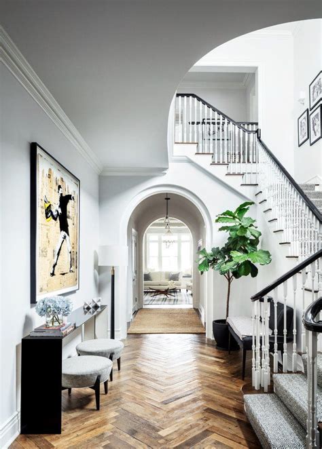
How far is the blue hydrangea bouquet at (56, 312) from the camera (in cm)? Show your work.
Edge pixels: (35, 310), (71, 310)
True size ~ 30.0 cm
Size in pixels = 71 - 35 = 36 px
Focal length ~ 380 px
Depth = focal length * true size / size in pixels = 380 * 30.0 / 36 = 316.7 cm
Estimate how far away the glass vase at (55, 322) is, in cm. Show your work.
Edge pixels: (45, 321), (63, 321)
True size ~ 15.3 cm
Size in pixels = 63 - 45 = 18 px
Depth = focal length * true size / size in pixels = 380 * 15.3 / 18 = 323.0 cm
